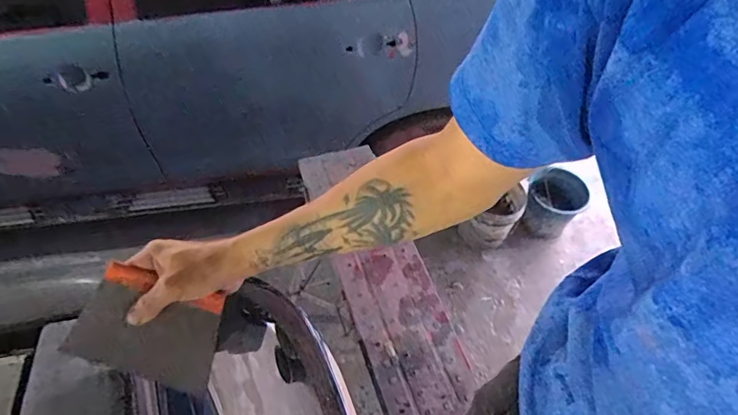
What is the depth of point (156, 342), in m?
0.488
